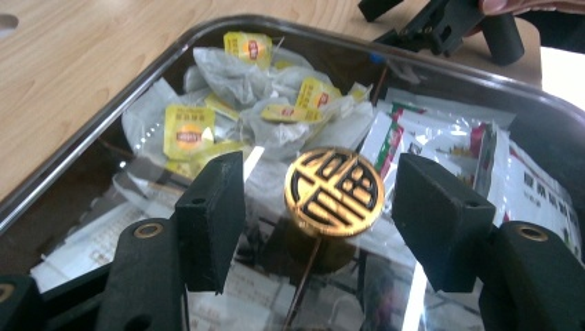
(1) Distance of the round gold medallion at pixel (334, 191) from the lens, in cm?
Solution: Approximately 9.8cm.
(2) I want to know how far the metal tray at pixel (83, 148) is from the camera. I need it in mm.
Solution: The camera is 146mm from the metal tray at pixel (83, 148).
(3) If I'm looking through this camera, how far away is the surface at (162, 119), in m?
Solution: Maybe 0.170m.
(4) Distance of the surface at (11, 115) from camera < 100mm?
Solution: no
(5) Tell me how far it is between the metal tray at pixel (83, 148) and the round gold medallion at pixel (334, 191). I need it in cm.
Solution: Around 12.7cm, point to point.
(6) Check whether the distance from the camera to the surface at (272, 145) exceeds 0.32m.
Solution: no
